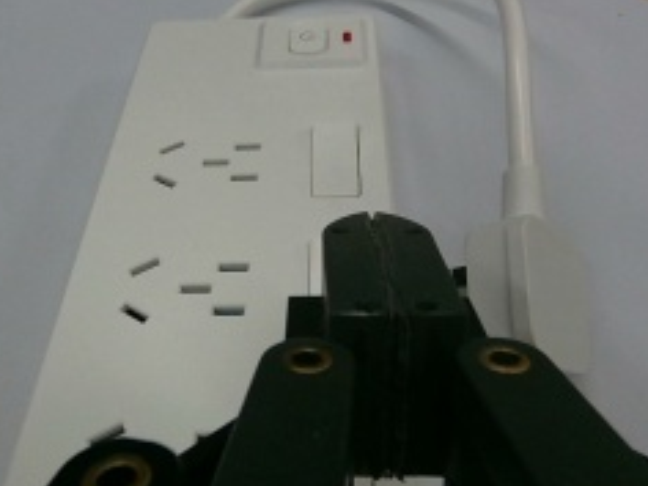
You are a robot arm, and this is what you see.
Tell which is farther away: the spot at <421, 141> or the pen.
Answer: can't see any pen
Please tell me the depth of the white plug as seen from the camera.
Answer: approx. 13.5 centimeters
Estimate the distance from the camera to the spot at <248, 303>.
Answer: approx. 14.7 centimeters
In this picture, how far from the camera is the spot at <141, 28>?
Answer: approx. 26.4 centimeters
